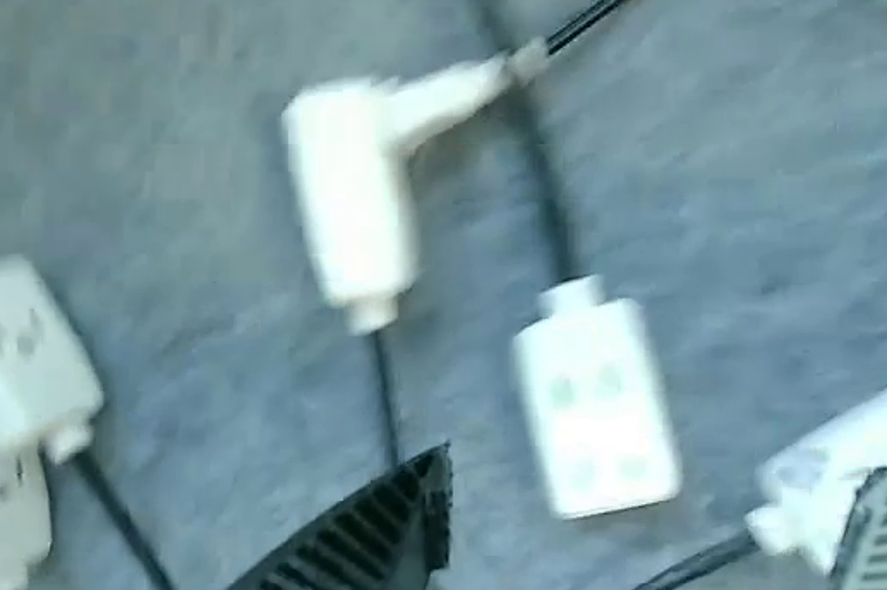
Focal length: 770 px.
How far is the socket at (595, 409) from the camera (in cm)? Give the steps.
Actual span ≈ 6.1 cm
Opposite edges: (564, 283), (621, 509)
Span in the image = √((621 − 564)² + (509 − 283)²) = 233 px
Depth = focal length × actual span / span in the image = 770 × 6.1 / 233 = 20.2 cm
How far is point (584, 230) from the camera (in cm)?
20.9
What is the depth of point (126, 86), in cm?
24.3
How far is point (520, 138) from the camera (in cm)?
21.2
